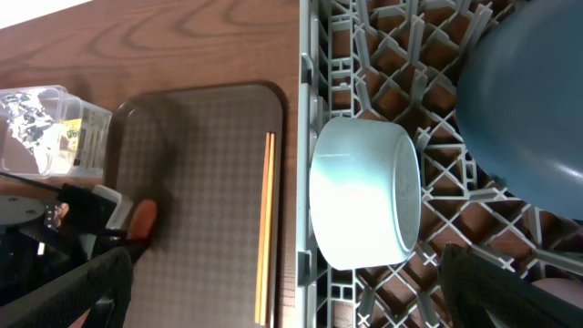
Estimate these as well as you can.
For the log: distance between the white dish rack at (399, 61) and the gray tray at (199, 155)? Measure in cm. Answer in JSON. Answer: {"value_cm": 29.5}
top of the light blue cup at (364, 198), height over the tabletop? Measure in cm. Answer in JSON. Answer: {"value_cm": 17.7}
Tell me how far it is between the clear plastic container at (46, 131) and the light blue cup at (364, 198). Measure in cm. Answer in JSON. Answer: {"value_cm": 50.3}
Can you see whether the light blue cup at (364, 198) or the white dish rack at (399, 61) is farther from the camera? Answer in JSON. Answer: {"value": "white dish rack"}
